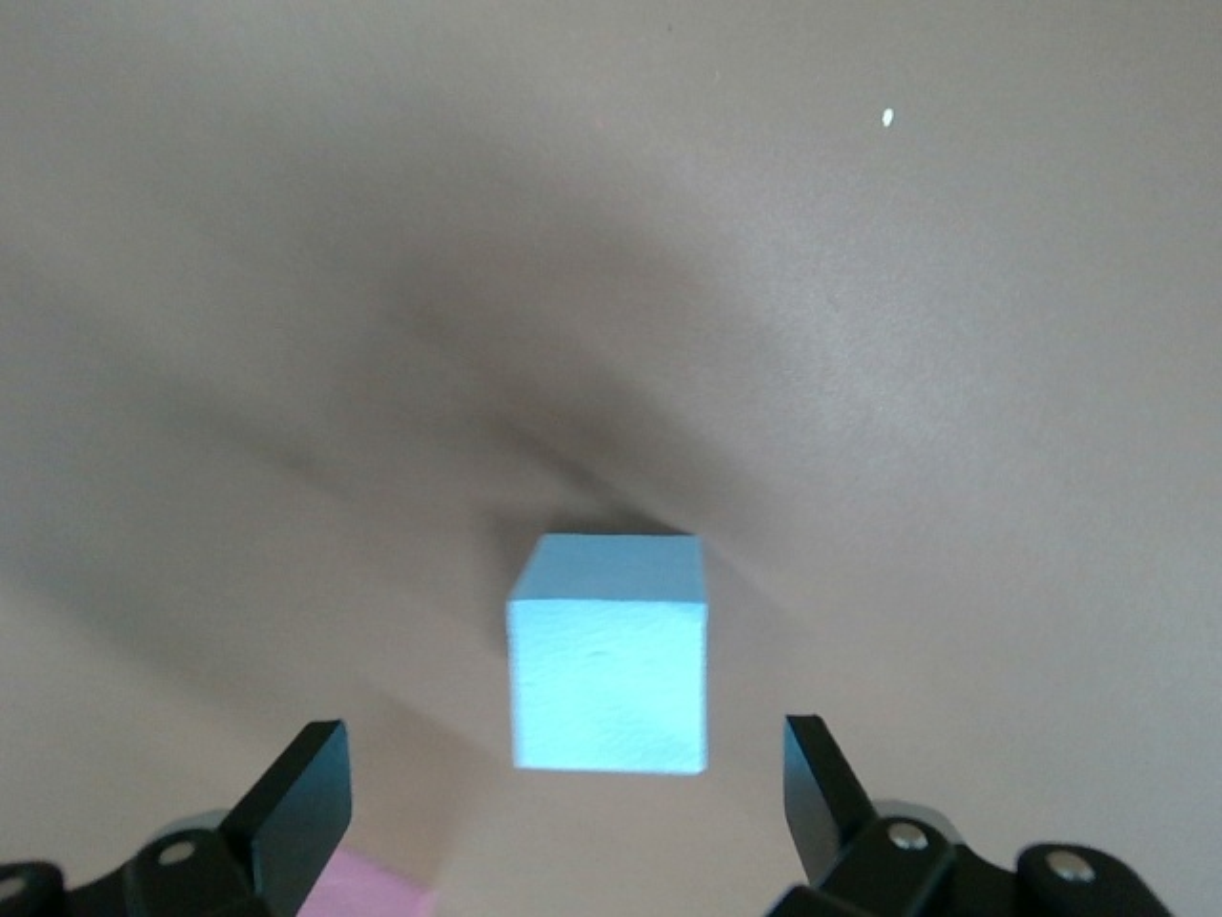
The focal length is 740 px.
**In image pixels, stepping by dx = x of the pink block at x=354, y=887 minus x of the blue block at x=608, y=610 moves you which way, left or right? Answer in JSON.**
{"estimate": "left"}

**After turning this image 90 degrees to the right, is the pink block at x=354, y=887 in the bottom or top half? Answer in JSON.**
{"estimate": "top"}

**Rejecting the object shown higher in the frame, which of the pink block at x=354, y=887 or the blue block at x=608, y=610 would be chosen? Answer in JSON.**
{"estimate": "the pink block"}

